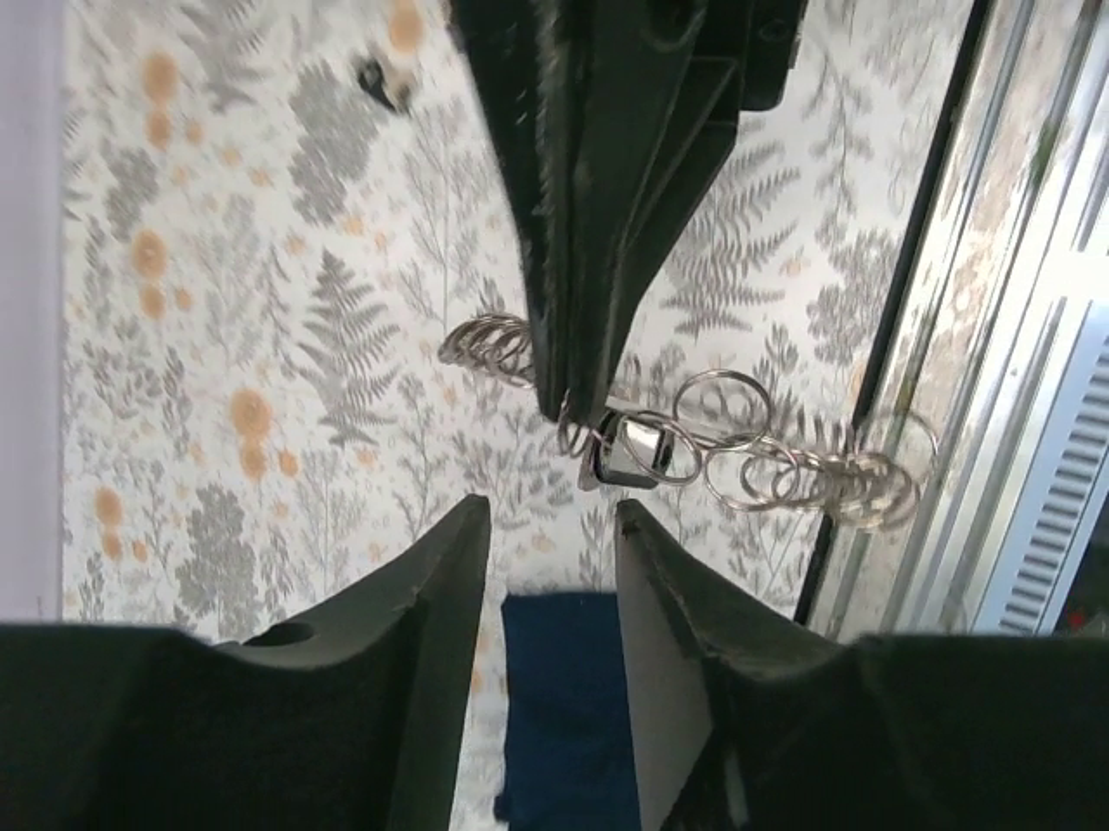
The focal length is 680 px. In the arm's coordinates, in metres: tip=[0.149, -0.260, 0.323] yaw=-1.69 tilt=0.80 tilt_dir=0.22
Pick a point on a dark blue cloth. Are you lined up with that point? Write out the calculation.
Dark blue cloth: at (567, 743)
Going straight down, the gripper lands at: (703, 392)
Error right in the image: about -0.083 m
Error up in the image: about -0.250 m
Image right, in the arm's axes = (cos(yaw), sin(yaw)) = (cos(-1.69), sin(-1.69)) = (-0.119, -0.993)
Image up, in the arm's axes = (-sin(yaw), cos(yaw)) = (0.993, -0.119)
Move = error right * image right + error up * image up = -0.083 * (-0.119, -0.993) + (-0.250) * (0.993, -0.119) = (-0.238, 0.112) m
Target = tip + move = (0.149, -0.260) + (-0.238, 0.112) = (-0.089, -0.148) m
Length of the move = sqrt((-0.238)^2 + 0.112^2) = 0.263 m
Lined up (within 0.02 m)? 0.263 >= 0.02, so no
